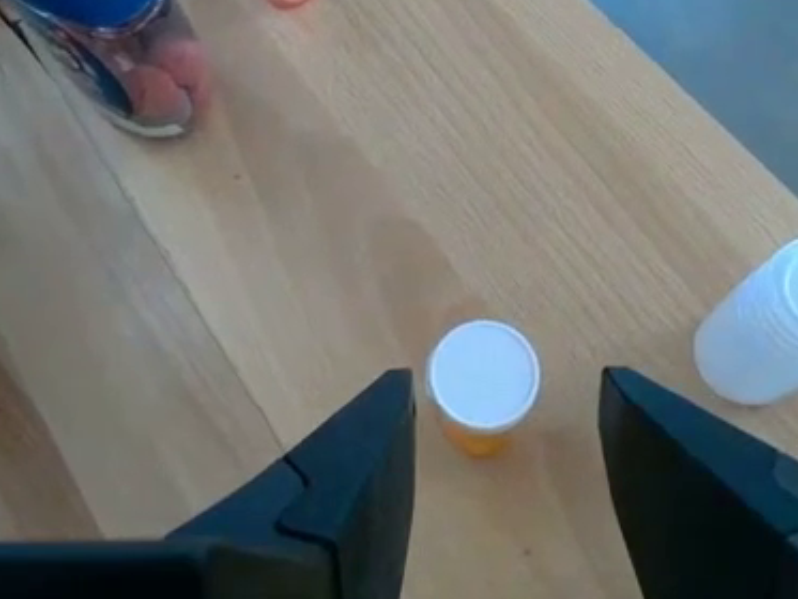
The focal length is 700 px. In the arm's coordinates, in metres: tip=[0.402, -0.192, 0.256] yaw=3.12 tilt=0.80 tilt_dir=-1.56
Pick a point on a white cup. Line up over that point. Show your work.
White cup: pixel (796, 315)
Spot straight below the gripper: (499, 497)
Gap right in the image: about 0.073 m
Gap up in the image: about 0.036 m
Image right, in the arm's axes = (cos(yaw), sin(yaw)) = (cos(3.12), sin(3.12)) = (-1.000, 0.022)
Image up, in the arm's axes = (-sin(yaw), cos(yaw)) = (-0.022, -1.000)
Move = gap right * image right + gap up * image up = 0.073 * (-1.000, 0.022) + 0.036 * (-0.022, -1.000) = (-0.074, -0.034) m
Goal = tip + move = (0.402, -0.192) + (-0.074, -0.034) = (0.328, -0.226) m
Length of the move = sqrt((-0.074)^2 + (-0.034)^2) = 0.081 m
Already lined up (within 0.02 m)? 0.081 >= 0.02, so no
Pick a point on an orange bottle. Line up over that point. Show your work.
Orange bottle: pixel (482, 384)
Spot straight below the gripper: (499, 497)
Gap right in the image: about -0.004 m
Gap up in the image: about 0.018 m
Image right, in the arm's axes = (cos(yaw), sin(yaw)) = (cos(3.12), sin(3.12)) = (-1.000, 0.022)
Image up, in the arm's axes = (-sin(yaw), cos(yaw)) = (-0.022, -1.000)
Move = gap right * image right + gap up * image up = -0.004 * (-1.000, 0.022) + 0.018 * (-0.022, -1.000) = (0.004, -0.018) m
Goal = tip + move = (0.402, -0.192) + (0.004, -0.018) = (0.406, -0.210) m
Length of the move = sqrt(0.004^2 + (-0.018)^2) = 0.018 m
Already lined up (within 0.02 m)? 0.018 < 0.02, so yes
